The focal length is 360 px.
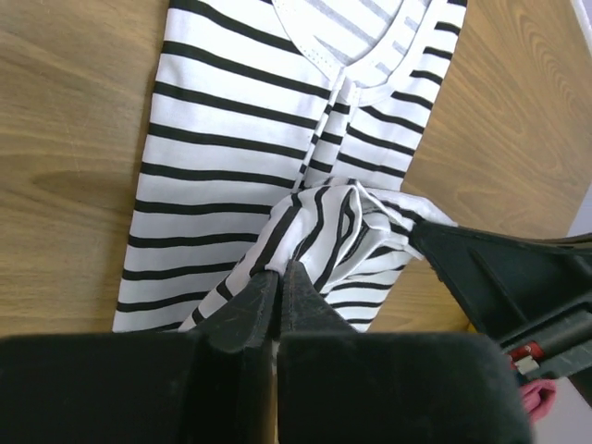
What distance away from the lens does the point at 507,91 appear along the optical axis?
361 mm

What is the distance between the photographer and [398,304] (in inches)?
14.70

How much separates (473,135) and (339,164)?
17.8cm

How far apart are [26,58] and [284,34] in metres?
0.12

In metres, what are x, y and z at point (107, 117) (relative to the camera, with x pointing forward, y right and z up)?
(0.162, -0.086, 0.049)

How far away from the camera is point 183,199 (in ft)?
0.62

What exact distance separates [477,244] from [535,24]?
28.4 centimetres

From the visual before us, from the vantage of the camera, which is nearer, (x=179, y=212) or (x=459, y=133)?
(x=179, y=212)

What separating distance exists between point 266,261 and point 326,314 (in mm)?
54

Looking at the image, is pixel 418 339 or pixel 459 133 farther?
pixel 459 133

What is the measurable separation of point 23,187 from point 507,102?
1.344 ft

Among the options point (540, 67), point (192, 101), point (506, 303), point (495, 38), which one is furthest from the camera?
point (540, 67)

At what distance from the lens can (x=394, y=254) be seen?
0.799ft

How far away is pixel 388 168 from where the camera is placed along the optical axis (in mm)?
283

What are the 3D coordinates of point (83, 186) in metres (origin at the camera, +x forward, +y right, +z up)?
(0.166, -0.099, 0.019)

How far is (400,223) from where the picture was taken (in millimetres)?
218

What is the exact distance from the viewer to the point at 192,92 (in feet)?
0.57

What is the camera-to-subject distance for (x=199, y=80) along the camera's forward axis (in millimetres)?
175

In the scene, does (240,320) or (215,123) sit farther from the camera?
(215,123)

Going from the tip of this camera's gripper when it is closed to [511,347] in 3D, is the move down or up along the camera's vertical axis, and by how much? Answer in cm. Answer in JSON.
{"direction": "down", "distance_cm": 4.7}

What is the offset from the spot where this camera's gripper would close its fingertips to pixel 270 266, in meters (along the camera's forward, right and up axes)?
(-0.019, -0.004, 0.002)

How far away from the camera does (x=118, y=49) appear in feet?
0.51

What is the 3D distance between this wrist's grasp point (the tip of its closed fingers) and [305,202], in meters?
0.04

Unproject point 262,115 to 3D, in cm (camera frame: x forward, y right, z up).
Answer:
(20.2, -2.0, 6.3)

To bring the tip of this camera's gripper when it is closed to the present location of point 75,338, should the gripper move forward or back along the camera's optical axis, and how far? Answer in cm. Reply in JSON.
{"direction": "back", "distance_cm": 11.6}

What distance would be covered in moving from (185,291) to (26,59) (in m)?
0.13

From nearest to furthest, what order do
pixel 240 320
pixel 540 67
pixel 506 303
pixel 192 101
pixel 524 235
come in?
1. pixel 240 320
2. pixel 192 101
3. pixel 506 303
4. pixel 540 67
5. pixel 524 235
